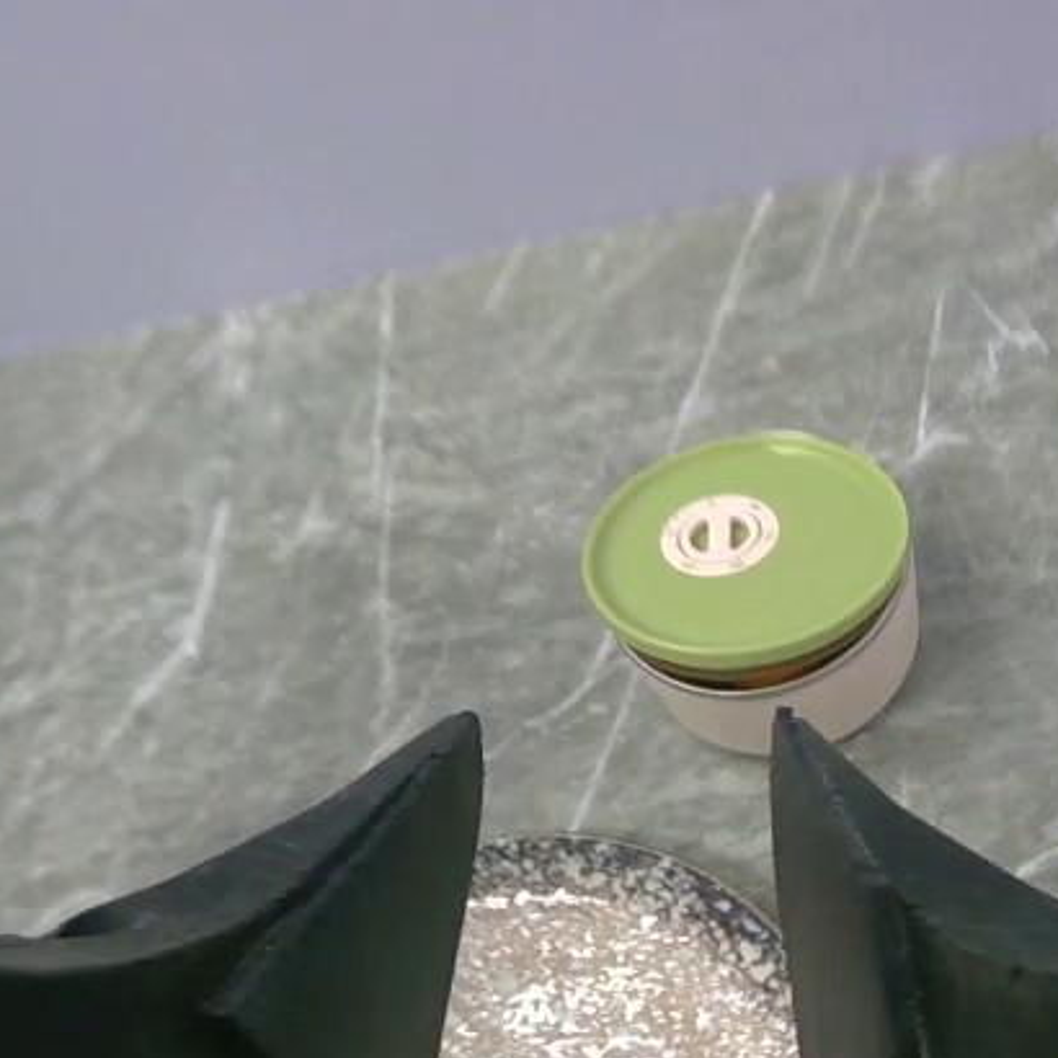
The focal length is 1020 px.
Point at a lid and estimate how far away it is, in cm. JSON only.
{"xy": [744, 553], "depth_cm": 35.7}
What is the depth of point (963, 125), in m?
0.532
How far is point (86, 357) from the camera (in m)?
0.695
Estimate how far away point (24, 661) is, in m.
0.559
